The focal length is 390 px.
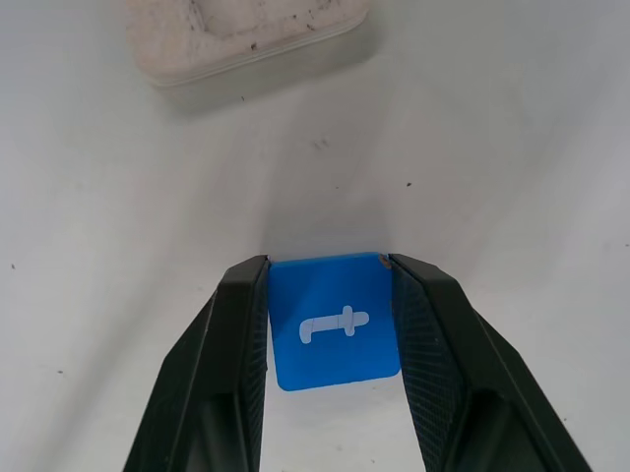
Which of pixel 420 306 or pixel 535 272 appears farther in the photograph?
pixel 535 272

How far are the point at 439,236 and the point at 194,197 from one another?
0.07 meters

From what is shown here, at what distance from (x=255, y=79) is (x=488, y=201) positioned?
7.0 cm

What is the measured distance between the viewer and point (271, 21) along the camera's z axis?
0.08 meters

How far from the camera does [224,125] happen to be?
0.315ft

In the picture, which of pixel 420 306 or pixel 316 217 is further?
pixel 316 217

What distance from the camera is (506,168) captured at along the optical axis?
10.5cm

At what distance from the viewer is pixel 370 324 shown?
3.81 inches

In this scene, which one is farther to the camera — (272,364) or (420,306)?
(272,364)

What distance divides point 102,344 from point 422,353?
0.08 metres

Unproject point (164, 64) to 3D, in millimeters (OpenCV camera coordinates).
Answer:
(-31, -36, 82)

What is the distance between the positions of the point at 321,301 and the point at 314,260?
10mm

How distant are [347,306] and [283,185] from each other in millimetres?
35

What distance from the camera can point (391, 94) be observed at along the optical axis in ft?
0.32

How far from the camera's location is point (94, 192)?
0.10 m

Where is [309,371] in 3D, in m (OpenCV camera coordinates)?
(0.000, 0.035, 0.099)

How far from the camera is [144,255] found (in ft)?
0.33

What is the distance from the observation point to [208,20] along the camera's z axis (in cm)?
8.2

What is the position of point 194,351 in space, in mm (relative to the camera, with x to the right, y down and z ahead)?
(-20, 20, 66)

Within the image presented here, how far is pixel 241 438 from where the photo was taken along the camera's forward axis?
6.2 centimetres

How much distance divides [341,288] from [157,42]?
0.07m
